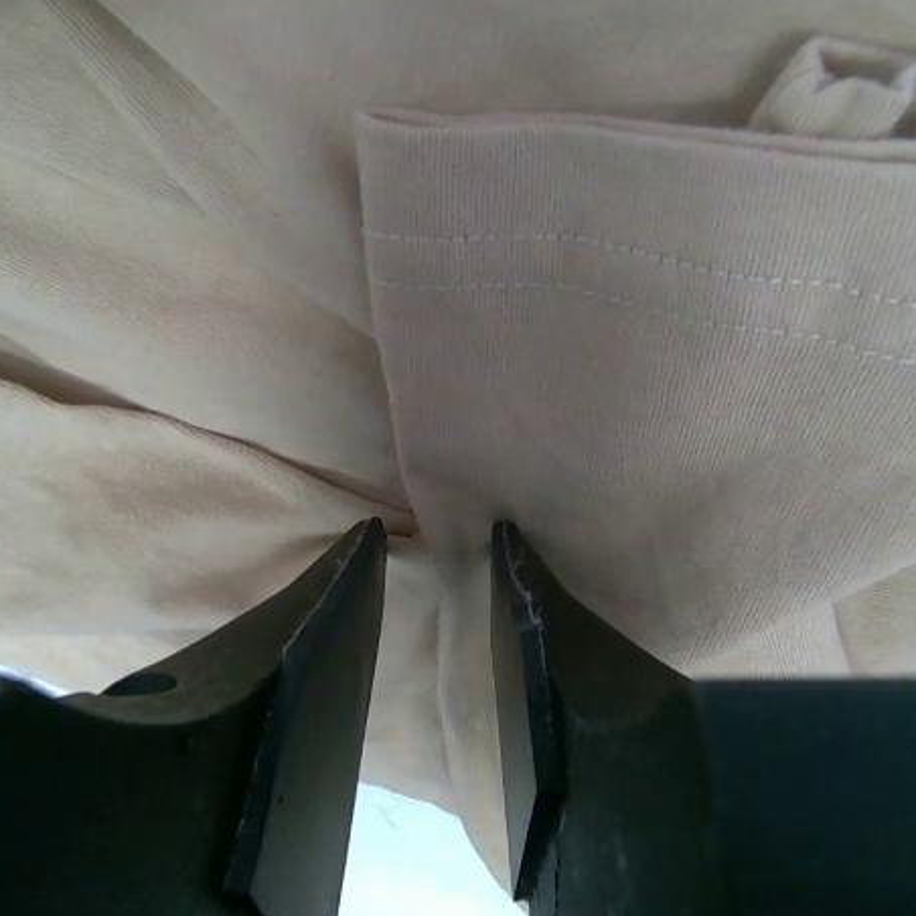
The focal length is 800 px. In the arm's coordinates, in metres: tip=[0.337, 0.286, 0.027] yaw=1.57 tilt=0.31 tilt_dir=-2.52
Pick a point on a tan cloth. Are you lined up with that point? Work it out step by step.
Tan cloth: at (726, 321)
Where the gripper would land: (435, 538)
Offset right in the image ≈ 0.042 m
Offset up in the image ≈ 0.054 m
Image right, in the arm's axes = (cos(yaw), sin(yaw)) = (cos(1.57), sin(1.57)) = (0.001, 1.000)
Image up, in the arm's axes = (-sin(yaw), cos(yaw)) = (-1.000, 0.001)
Move = offset right × image right + offset up × image up = 0.042 × (0.001, 1.000) + 0.054 × (-1.000, 0.001) = (-0.054, 0.042) m
Target = tip + move = (0.337, 0.286) + (-0.054, 0.042) = (0.283, 0.328) m
Length of the move = √((-0.054)² + 0.042²) = 0.068 m
Lined up (within 0.02 m)? 0.068 ≥ 0.02, so no
